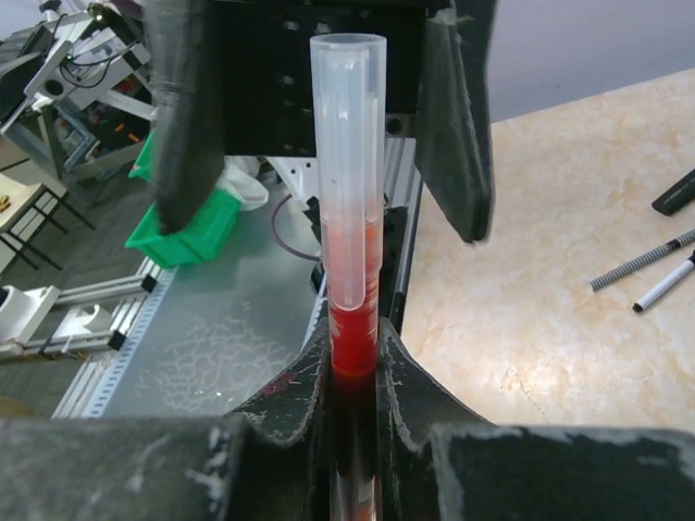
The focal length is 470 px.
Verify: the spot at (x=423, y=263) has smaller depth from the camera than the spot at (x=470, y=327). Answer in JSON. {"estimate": false}
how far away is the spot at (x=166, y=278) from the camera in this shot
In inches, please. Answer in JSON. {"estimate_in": 34.6}
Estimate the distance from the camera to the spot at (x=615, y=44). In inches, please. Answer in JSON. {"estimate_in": 25.4}
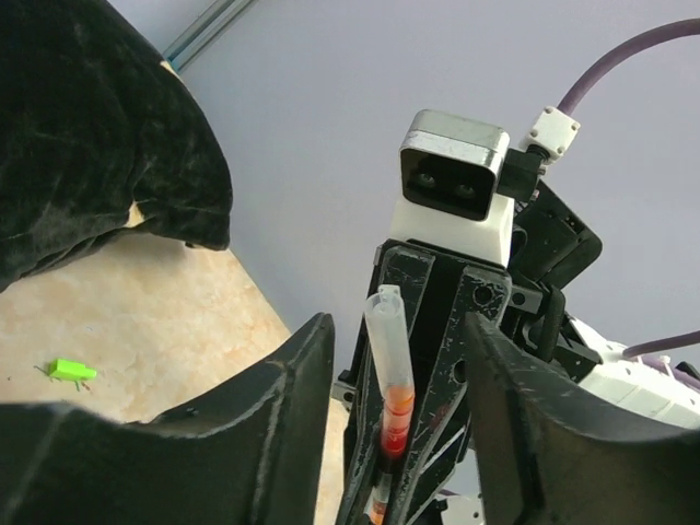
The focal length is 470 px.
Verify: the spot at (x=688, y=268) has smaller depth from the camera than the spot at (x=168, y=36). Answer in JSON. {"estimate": true}
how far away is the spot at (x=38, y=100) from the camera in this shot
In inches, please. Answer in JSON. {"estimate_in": 12.9}
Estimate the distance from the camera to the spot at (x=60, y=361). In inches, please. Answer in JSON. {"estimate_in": 17.0}
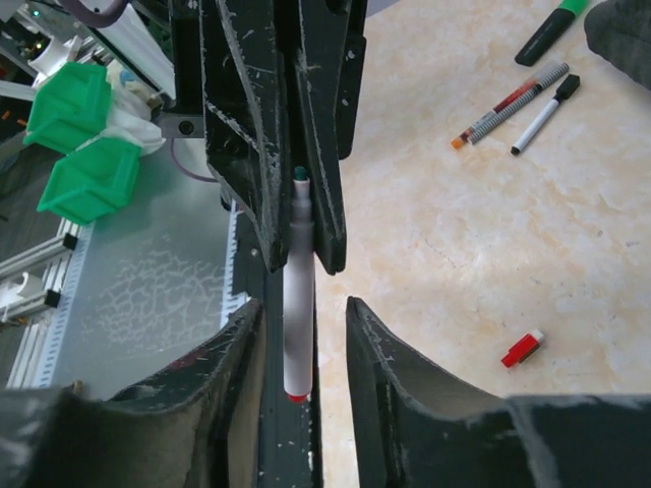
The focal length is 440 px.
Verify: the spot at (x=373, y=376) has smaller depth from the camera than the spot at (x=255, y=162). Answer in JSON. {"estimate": true}
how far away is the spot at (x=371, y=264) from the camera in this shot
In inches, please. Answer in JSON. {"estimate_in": 19.5}
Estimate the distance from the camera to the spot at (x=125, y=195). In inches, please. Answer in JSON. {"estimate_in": 31.1}
